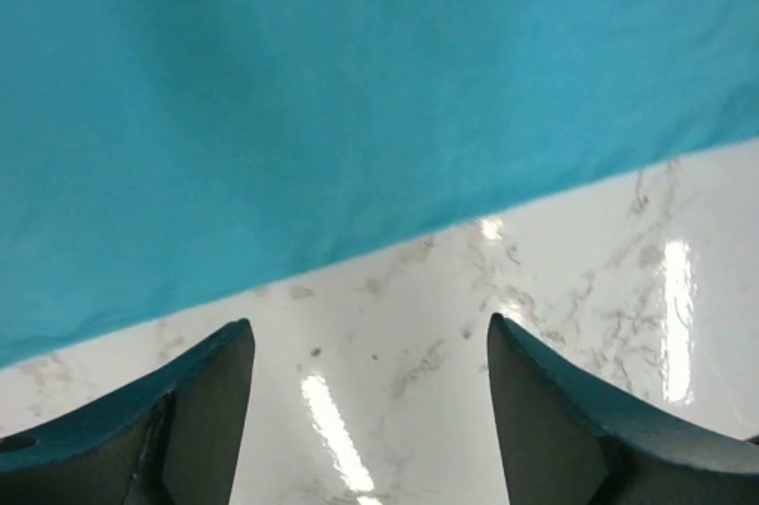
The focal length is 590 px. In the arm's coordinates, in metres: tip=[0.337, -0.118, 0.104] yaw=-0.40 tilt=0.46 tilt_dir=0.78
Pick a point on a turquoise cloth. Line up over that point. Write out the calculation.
Turquoise cloth: at (162, 105)
Where the gripper would land: (325, 203)
Offset right in the image ≈ -0.054 m
Offset up in the image ≈ 0.041 m
Image right, in the arm's axes = (cos(yaw), sin(yaw)) = (cos(-0.40), sin(-0.40)) = (0.921, -0.389)
Image up, in the arm's axes = (-sin(yaw), cos(yaw)) = (0.389, 0.921)
Move = offset right × image right + offset up × image up = -0.054 × (0.921, -0.389) + 0.041 × (0.389, 0.921) = (-0.034, 0.059) m
Goal = tip + move = (0.337, -0.118) + (-0.034, 0.059) = (0.303, -0.059) m
Distance to move = √((-0.034)² + 0.059²) = 0.068 m
Lined up to begin with (within 0.02 m)? 0.068 ≥ 0.02, so no
